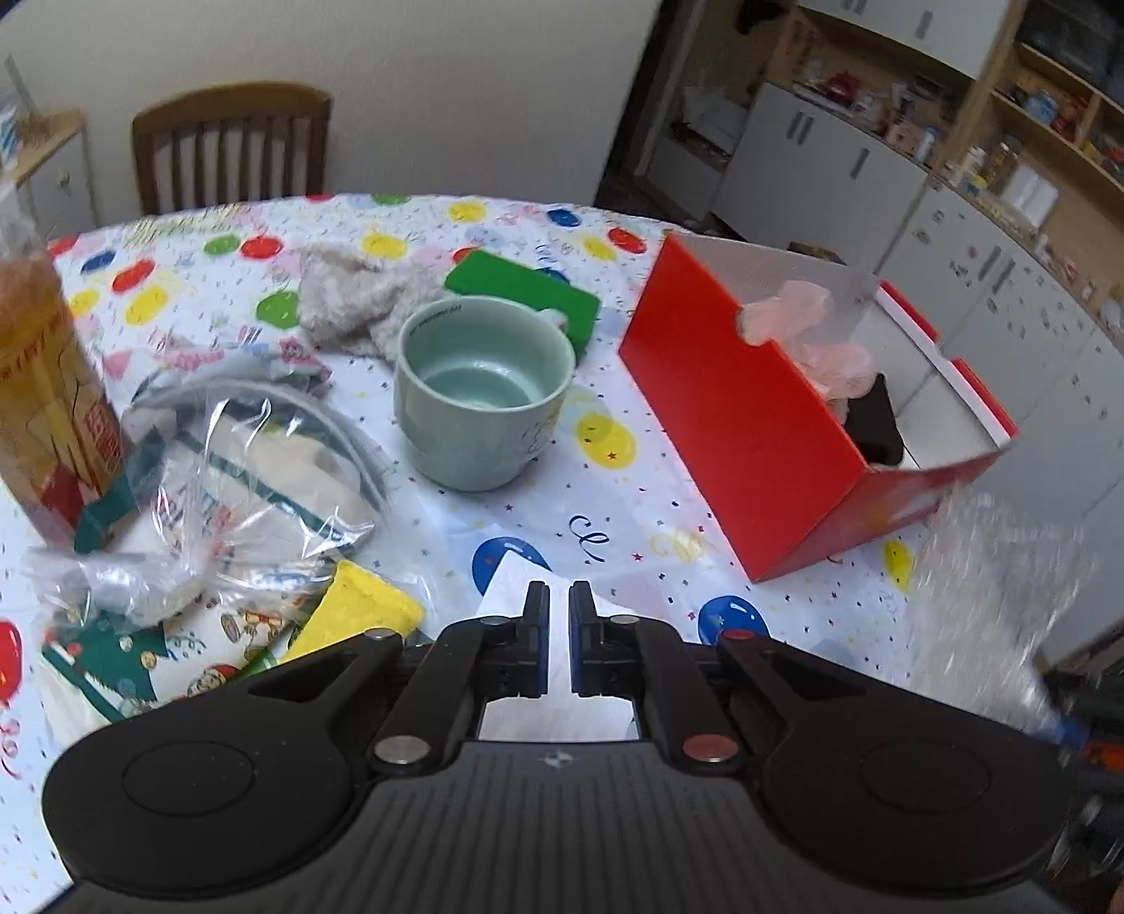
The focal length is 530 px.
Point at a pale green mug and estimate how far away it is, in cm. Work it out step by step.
Position in the image: (485, 369)
Edge pixels: (473, 491), (492, 298)
Apparent size = √((492 − 473)² + (491 − 298)²) = 194 px
Real size ≈ 10.1 cm
Distance = focal length × real size ÷ apparent size = 530 × 10.1 ÷ 194 = 27.6 cm
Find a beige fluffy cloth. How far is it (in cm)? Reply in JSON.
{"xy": [357, 299], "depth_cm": 29.0}
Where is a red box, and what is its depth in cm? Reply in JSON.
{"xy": [790, 490], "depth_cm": 24.6}
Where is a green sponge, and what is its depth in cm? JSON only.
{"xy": [482, 274], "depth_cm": 34.5}
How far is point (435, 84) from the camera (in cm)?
87.8
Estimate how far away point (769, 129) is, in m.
1.872
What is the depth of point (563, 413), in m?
0.330
